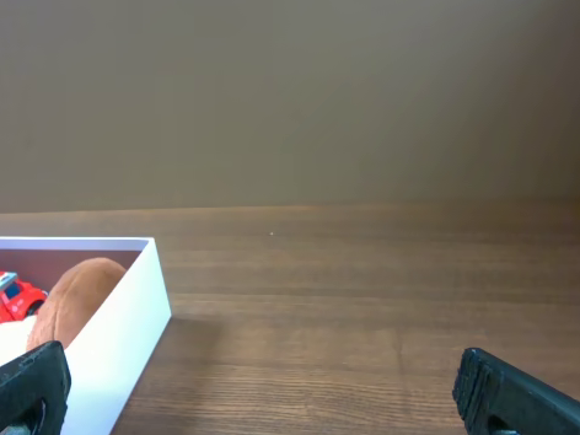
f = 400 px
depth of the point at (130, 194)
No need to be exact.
About 25 in
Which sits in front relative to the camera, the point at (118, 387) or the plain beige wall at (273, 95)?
The point at (118, 387)
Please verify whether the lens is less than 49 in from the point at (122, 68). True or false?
True
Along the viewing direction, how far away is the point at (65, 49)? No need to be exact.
About 21 in
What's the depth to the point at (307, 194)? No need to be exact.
About 25 in
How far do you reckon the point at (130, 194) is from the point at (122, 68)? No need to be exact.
About 8 in
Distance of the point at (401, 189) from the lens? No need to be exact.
About 24 in
